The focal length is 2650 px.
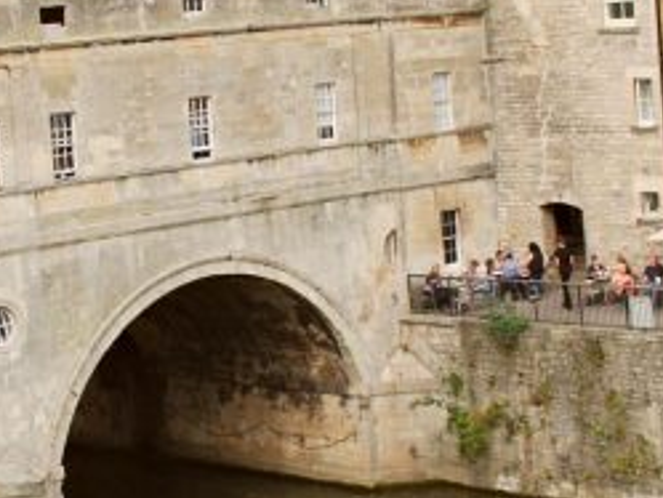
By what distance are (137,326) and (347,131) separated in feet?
19.6

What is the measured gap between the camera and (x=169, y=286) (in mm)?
38372

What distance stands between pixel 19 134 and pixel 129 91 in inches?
89.6

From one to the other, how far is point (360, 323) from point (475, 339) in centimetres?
182

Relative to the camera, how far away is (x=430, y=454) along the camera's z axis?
4224 cm

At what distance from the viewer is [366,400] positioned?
138 feet

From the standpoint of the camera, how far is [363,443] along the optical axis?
138 feet

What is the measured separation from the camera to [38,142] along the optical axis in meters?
36.6

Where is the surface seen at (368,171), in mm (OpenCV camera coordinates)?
(580, -1214, 41731)

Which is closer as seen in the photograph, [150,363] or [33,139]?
[33,139]

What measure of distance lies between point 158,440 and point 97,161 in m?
9.39

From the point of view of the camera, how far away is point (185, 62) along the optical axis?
3882 centimetres

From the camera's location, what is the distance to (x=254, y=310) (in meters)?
42.2

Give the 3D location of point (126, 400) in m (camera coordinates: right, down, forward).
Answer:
(-3.59, 2.66, 46.24)

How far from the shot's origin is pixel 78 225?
36.9m

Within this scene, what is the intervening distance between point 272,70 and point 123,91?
327 centimetres

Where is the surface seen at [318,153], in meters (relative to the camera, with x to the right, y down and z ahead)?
(-0.21, -1.48, 41.05)

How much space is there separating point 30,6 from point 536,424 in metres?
10.3

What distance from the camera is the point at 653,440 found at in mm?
38923
